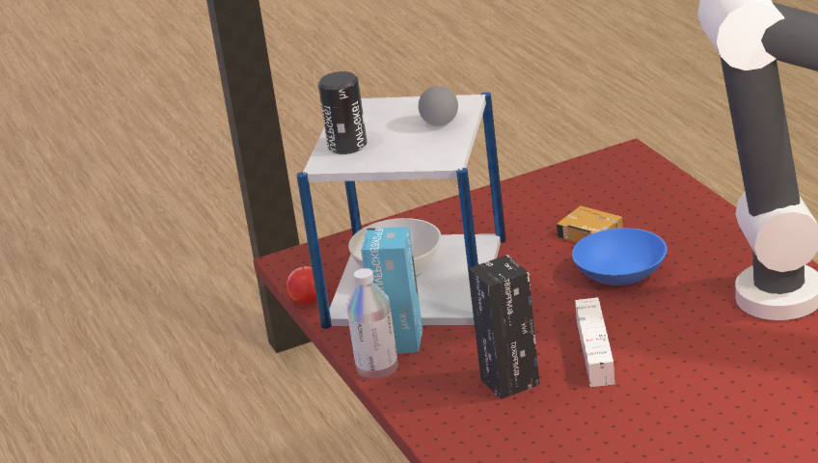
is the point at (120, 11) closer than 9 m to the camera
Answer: yep
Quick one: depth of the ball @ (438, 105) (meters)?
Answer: 2.98 m
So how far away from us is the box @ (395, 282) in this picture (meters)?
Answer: 2.89 m
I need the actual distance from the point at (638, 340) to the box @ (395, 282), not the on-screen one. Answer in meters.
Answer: 0.40 m
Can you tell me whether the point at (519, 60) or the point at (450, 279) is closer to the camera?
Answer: the point at (450, 279)
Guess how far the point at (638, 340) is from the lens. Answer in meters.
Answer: 2.91 m
